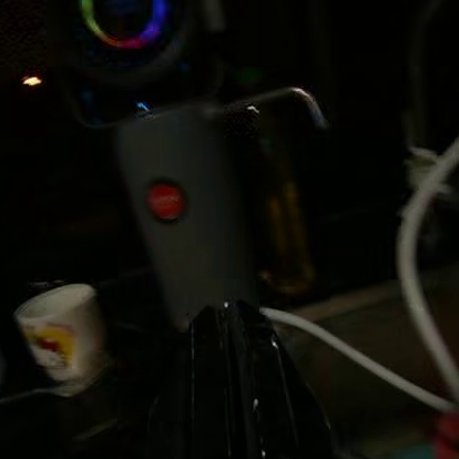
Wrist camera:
Q: I'd like the distance from the camera to the small white cup. Report lengths in cm. Digits only.
A: 46.3
Q: narrower than 12 centimeters, the small white cup?
A: yes
